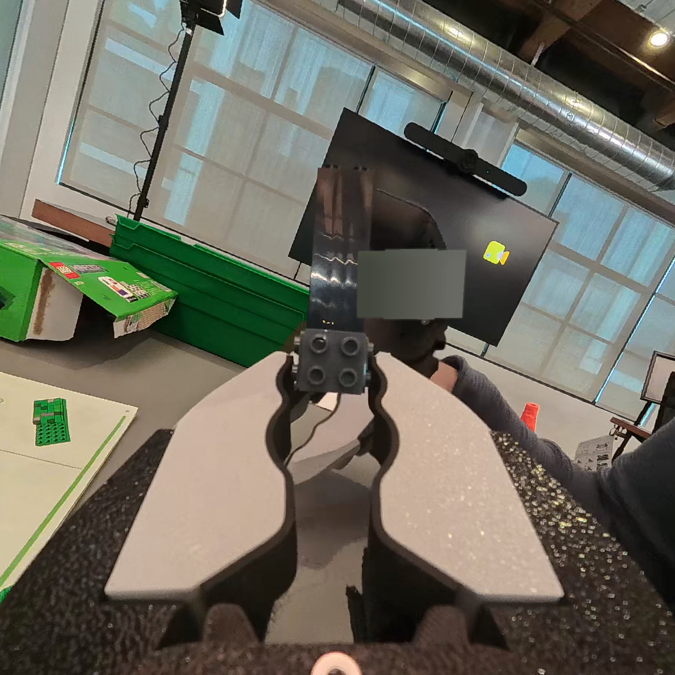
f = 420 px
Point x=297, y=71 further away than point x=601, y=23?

Yes

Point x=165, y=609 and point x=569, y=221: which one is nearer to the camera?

It looks like point x=165, y=609 is nearer.

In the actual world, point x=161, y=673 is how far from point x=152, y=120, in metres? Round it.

Approximately 4.7 metres.

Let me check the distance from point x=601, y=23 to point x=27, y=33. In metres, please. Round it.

About 4.1 metres, straight-line.

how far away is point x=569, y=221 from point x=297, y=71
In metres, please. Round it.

Roughly 3.0 metres in a straight line.

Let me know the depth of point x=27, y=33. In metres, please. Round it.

Approximately 3.4 metres.

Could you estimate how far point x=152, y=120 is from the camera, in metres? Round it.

Point x=152, y=120 sits about 4.0 metres away.

